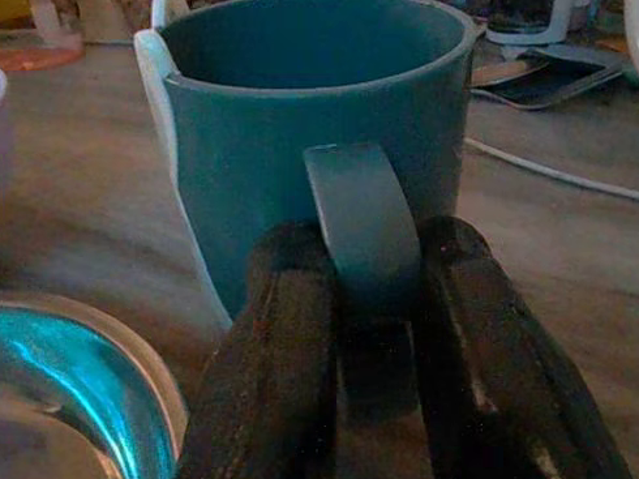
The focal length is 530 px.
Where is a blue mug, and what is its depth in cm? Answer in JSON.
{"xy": [305, 106], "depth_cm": 8.8}
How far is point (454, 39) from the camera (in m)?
0.125
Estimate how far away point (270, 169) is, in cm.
9.6
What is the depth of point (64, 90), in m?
0.395
